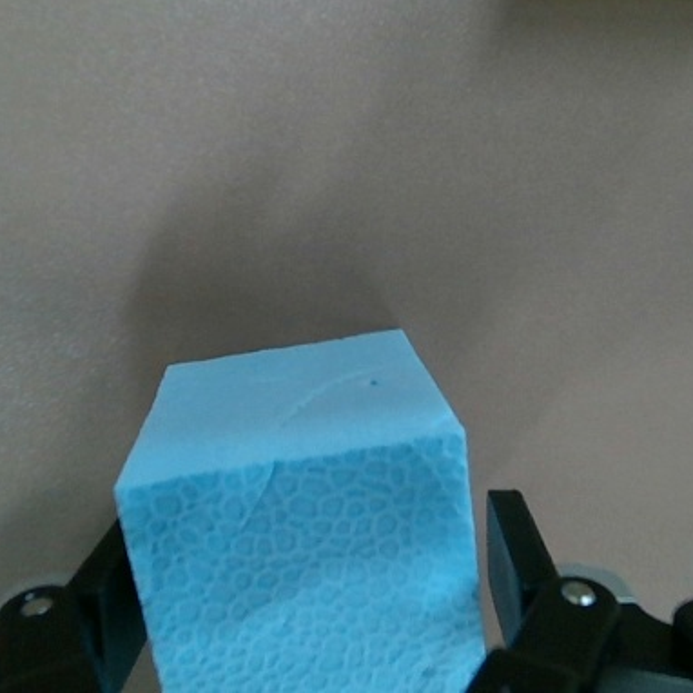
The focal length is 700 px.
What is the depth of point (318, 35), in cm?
16.2
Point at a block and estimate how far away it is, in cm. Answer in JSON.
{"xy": [294, 488], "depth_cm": 12.1}
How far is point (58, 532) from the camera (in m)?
0.177
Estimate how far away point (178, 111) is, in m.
0.161
